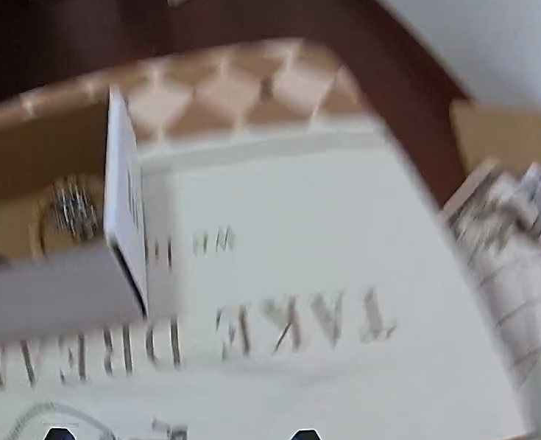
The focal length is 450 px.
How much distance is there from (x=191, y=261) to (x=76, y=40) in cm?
143.6

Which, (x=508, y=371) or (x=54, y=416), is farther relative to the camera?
(x=508, y=371)

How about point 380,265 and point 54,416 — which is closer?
point 54,416

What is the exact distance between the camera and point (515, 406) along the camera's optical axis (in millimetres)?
213

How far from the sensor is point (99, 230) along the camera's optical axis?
0.274 metres

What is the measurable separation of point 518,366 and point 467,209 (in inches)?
9.32

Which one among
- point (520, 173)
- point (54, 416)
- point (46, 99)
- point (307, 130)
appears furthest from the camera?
point (520, 173)

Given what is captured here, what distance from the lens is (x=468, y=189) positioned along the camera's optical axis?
26.12 inches

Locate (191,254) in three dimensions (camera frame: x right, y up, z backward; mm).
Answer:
(-47, -21, -268)

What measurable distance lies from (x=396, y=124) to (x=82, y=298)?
0.991 m

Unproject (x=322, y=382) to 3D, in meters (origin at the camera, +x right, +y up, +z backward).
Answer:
(0.028, -0.080, -0.220)

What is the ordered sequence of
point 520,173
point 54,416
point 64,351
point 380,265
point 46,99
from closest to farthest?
point 54,416, point 64,351, point 380,265, point 46,99, point 520,173

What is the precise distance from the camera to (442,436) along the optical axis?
0.664 feet

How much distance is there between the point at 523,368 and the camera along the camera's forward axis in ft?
1.643

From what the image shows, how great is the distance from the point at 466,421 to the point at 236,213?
0.603 feet

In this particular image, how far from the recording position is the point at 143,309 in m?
0.236

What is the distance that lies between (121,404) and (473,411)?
0.618 ft

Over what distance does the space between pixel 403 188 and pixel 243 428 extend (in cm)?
19.3

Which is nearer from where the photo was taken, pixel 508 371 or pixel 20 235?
pixel 508 371

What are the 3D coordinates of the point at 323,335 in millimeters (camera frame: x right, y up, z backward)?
(29, -60, -237)

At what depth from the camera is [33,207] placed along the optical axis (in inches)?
11.59

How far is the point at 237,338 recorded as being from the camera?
234mm

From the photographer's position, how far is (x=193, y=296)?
0.819ft
